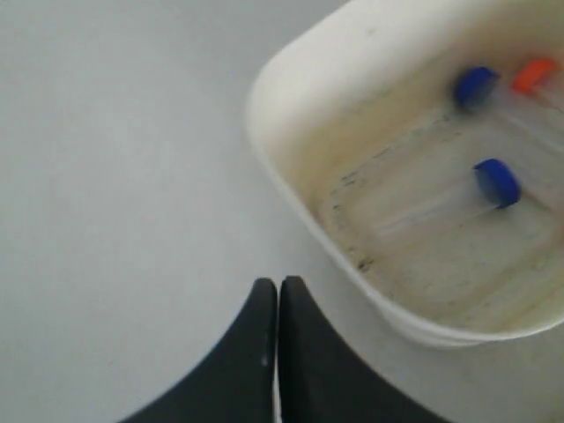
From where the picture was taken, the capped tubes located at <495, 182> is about 31 cm away.
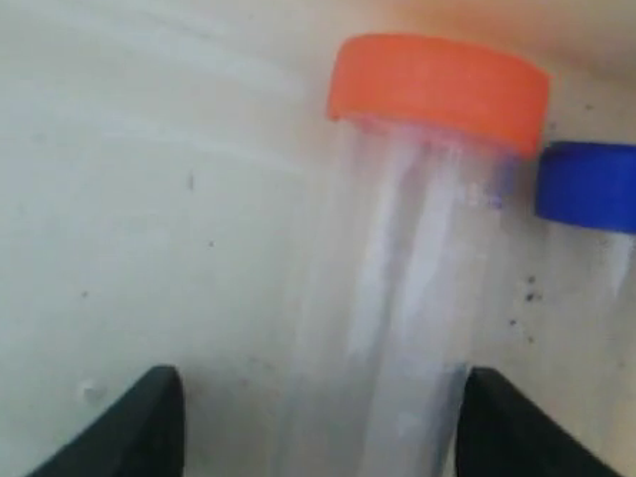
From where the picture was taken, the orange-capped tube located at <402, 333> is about 12 cm away.
